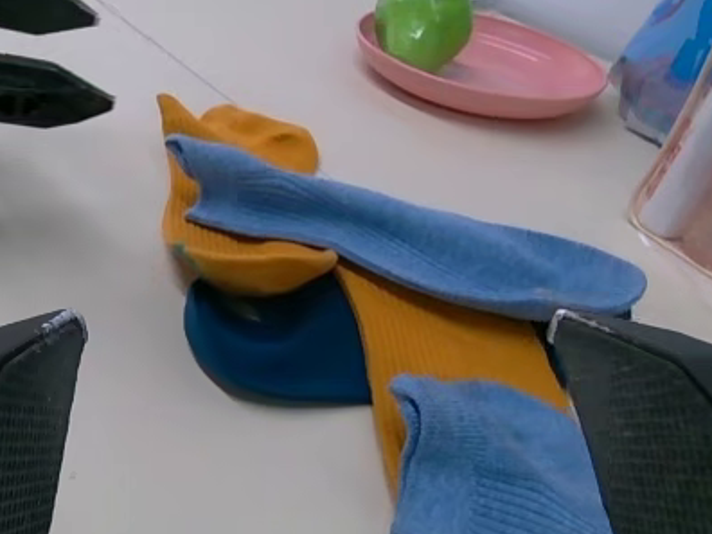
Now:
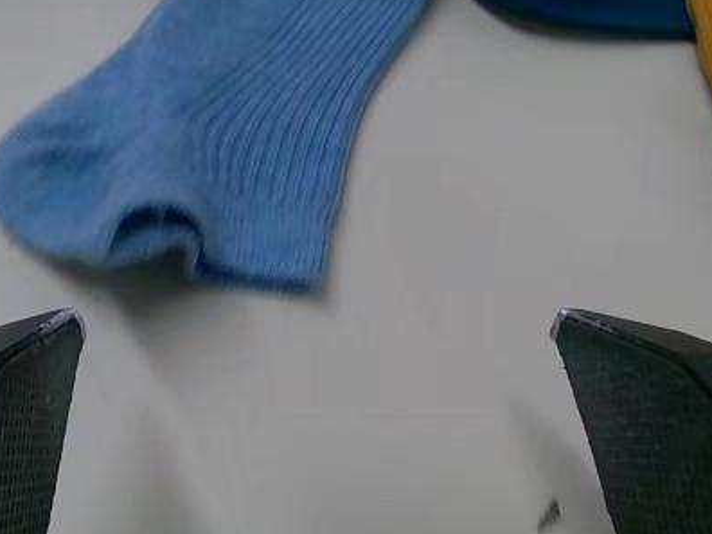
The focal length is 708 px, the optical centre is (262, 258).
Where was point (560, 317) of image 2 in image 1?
out of view
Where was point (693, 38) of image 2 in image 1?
[371, 404]
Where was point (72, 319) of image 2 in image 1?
on the gripper
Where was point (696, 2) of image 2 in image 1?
[370, 374]
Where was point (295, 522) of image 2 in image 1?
out of view
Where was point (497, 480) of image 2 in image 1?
out of view
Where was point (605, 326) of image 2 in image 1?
on the gripper
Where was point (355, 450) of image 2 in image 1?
out of view
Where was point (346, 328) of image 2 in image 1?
out of view
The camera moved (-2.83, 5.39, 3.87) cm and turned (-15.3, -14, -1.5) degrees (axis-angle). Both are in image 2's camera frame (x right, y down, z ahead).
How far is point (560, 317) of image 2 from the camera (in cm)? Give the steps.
Same point in image 1: out of view, so can't triangulate
Depth by eye ≈ 10.4 cm
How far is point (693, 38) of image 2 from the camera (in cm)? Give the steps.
Same point in image 1: (371, 404)
Lens distortion: small
Corrected for the turn = (371, 404) rotated by (15.3, 14, 1.5) degrees = (554, 221)
Disparity in y = 221 − 38 = 183 px
Pixels from centre = 221 − 258 = -37 px
Depth = (focal length × move down − pixels from centre × move ahead) / disparity = (708 × 5.39 − (-37) × 3.87) / 183 = (3816.12 − (-143.19)) / 183 = 3959.31 / 183 = 21.6 cm
